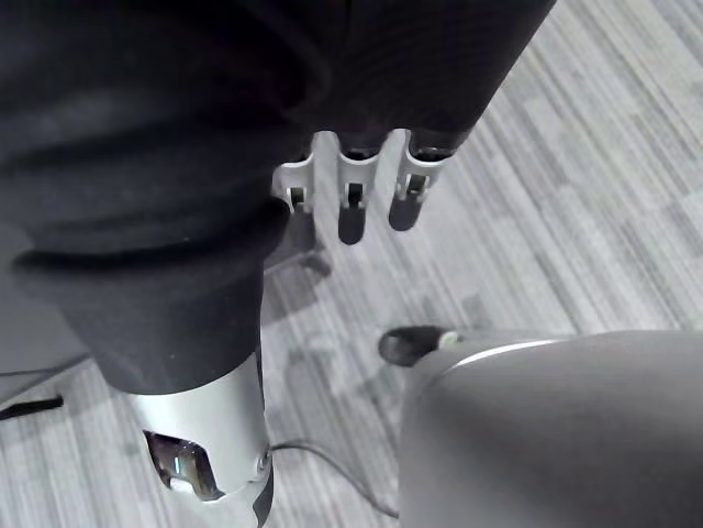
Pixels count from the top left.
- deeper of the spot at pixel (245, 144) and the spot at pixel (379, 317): The spot at pixel (379, 317)
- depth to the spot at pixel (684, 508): 0.09 m
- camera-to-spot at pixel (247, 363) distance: 0.07 m
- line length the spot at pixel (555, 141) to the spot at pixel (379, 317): 0.42 m
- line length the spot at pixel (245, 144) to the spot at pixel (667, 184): 0.71 m
